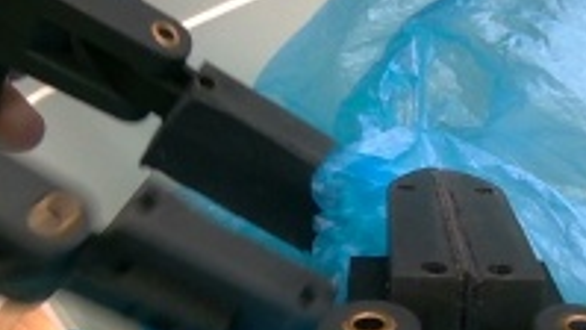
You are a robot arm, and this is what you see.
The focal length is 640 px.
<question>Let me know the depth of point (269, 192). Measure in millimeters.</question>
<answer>117 mm</answer>
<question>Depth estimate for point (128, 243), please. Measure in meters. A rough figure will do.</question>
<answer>0.08 m</answer>
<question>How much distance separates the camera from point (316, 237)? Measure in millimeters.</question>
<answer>124 mm</answer>
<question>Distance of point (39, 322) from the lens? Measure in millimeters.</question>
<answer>455 mm</answer>
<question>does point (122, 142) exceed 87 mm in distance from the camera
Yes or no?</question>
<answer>yes</answer>
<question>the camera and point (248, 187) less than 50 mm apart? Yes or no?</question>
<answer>no</answer>
